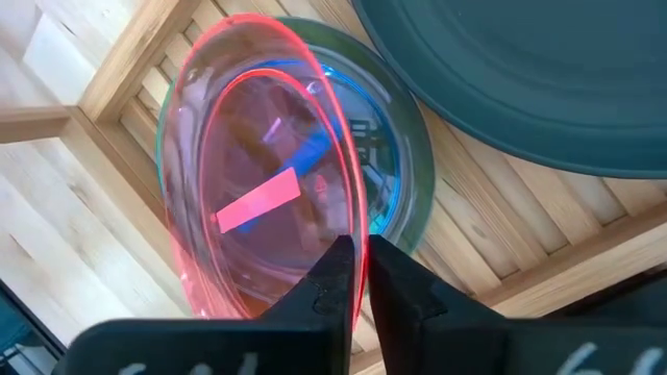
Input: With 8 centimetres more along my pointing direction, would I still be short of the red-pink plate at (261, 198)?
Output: no
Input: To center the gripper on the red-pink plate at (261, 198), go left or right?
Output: left
